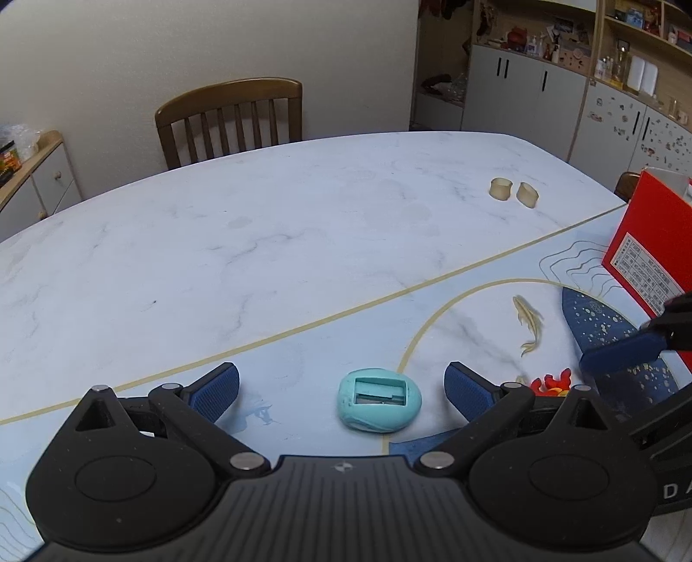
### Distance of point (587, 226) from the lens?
29.2cm

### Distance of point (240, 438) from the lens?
13.9cm

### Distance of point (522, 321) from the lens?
19.4cm

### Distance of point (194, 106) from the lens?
74.7cm

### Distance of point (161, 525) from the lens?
3.7cm

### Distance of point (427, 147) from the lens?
41.5cm

